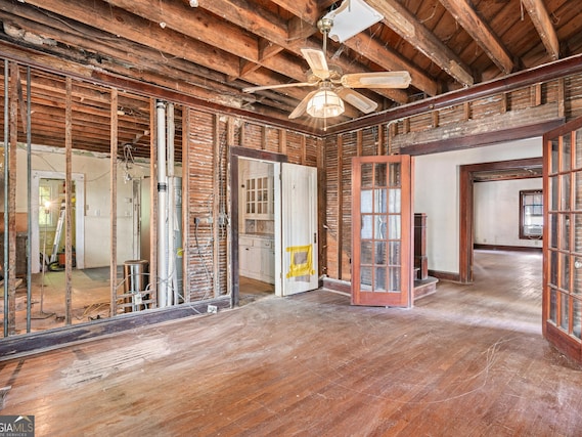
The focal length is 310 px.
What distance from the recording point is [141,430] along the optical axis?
185 centimetres

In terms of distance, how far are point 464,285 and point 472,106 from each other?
11.2ft

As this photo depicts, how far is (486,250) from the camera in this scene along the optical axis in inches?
462

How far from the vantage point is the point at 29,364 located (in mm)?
2712

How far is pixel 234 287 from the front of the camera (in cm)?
439

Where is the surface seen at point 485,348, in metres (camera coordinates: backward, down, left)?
(-2.95, 1.27, -1.90)

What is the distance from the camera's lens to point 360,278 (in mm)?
4419

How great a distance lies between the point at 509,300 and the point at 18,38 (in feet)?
22.3

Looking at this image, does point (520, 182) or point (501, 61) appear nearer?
point (501, 61)

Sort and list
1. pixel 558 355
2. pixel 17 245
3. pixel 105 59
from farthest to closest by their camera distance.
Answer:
pixel 17 245 → pixel 105 59 → pixel 558 355

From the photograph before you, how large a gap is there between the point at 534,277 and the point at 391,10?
21.6 ft

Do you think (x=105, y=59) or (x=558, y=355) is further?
(x=105, y=59)

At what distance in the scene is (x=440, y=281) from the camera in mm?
5972

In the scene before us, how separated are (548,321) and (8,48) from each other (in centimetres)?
590

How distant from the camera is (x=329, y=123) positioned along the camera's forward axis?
5.31 meters

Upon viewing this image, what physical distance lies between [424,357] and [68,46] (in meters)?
4.61

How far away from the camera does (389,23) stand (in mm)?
2478

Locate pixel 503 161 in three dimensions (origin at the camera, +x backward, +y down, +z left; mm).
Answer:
(-5728, -1089, -4052)

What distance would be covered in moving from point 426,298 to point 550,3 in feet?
12.5

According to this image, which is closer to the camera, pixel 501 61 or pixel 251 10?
pixel 251 10

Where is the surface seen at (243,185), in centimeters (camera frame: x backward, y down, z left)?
(-683, -73, 105)

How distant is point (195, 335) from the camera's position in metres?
3.36

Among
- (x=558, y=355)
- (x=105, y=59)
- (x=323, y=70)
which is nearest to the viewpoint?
(x=323, y=70)
